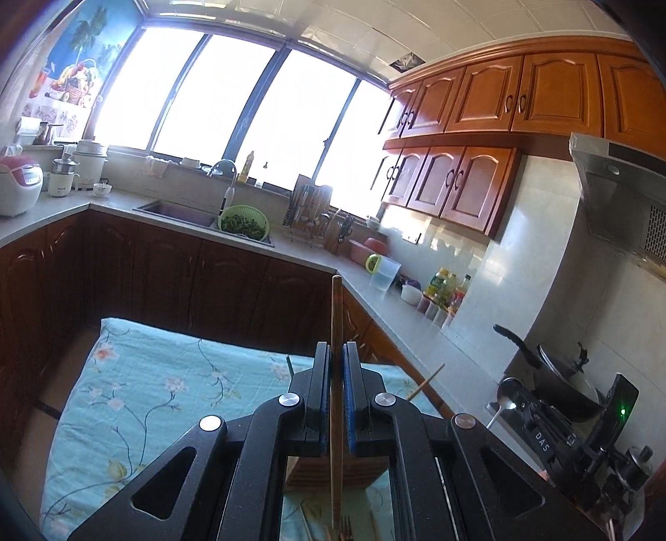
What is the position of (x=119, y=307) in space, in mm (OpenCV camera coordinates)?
(-1189, 124, 1017)

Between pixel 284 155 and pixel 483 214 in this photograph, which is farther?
pixel 284 155

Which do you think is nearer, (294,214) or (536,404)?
(536,404)

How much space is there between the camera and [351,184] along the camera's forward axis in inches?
76.56

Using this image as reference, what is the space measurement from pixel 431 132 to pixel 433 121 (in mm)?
82

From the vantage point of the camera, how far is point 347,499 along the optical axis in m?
0.285

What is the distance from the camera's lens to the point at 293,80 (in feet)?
4.797

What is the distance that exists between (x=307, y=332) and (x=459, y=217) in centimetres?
103.0

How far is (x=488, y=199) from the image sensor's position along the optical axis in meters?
0.895

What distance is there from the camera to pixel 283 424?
0.068 m

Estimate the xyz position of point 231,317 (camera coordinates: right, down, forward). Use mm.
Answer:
(-569, 176, 1289)

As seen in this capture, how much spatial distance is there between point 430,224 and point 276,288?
1.066 meters

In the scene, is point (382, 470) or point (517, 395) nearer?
point (517, 395)

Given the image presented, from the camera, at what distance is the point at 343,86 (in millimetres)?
1590

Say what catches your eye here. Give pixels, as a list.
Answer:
- wooden holder [337, 470]
- chopstick [336, 316]

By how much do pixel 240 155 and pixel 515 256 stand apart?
1.787 m

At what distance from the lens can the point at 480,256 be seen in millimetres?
1188

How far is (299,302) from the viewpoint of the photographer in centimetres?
138.4
